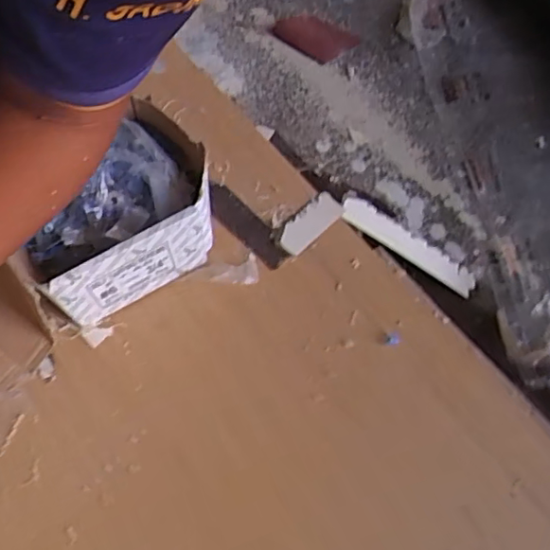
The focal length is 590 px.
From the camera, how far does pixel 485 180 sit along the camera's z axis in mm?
637

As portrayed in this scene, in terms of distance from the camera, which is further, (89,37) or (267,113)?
(267,113)

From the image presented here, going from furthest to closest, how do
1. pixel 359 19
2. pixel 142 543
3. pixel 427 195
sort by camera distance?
pixel 359 19 → pixel 427 195 → pixel 142 543

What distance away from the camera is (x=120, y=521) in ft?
1.393

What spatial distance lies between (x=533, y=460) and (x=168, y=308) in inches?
11.92

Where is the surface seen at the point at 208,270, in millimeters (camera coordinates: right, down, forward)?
(-56, -4, 493)

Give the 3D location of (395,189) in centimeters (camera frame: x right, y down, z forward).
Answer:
(12.4, -8.9, 61.8)

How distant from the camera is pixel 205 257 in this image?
0.493m

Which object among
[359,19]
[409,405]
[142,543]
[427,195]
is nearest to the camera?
[142,543]

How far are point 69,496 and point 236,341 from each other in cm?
16.5

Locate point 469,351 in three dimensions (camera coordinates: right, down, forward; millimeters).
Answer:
(162, 63, 510)

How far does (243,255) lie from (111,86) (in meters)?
0.224

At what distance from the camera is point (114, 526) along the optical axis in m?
0.423

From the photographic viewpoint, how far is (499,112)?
0.663 m

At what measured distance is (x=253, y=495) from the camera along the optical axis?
44.3 cm

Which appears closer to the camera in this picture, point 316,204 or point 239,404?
point 239,404

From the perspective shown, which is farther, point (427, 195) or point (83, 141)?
point (427, 195)

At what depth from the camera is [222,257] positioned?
0.501 metres

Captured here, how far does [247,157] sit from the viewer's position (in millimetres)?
544

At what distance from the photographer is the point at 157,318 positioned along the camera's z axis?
48.1cm

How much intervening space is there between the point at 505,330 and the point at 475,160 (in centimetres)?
20.3

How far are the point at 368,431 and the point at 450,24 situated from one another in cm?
49.4

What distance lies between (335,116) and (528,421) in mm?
358
